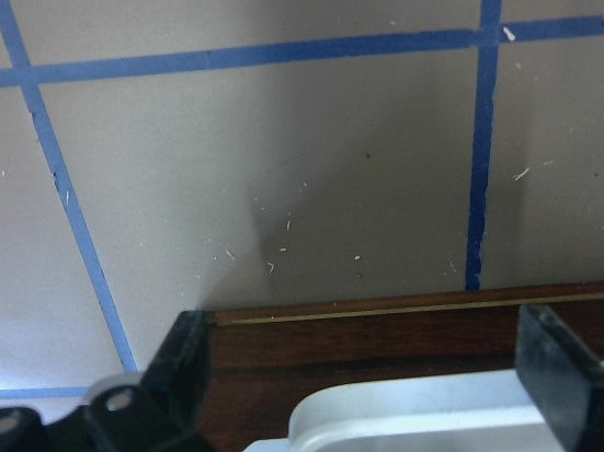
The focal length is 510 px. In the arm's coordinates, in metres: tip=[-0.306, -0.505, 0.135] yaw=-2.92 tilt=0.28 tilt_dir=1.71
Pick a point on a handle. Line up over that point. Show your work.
Handle: at (458, 418)
Spot straight below the gripper: (355, 142)
Error right in the image ≈ 0.042 m
Error up in the image ≈ -0.076 m
Image right, in the arm's axes = (cos(yaw), sin(yaw)) = (cos(-2.92), sin(-2.92)) = (-0.976, -0.220)
Image up, in the arm's axes = (-sin(yaw), cos(yaw)) = (0.220, -0.976)
Move = error right * image right + error up * image up = 0.042 * (-0.976, -0.220) + (-0.076) * (0.220, -0.976) = (-0.058, 0.065) m
Goal = tip + move = (-0.306, -0.505) + (-0.058, 0.065) = (-0.364, -0.440) m
Distance to move = sqrt((-0.058)^2 + 0.065^2) = 0.087 m
Lined up already (within 0.02 m)? 0.087 >= 0.02, so no
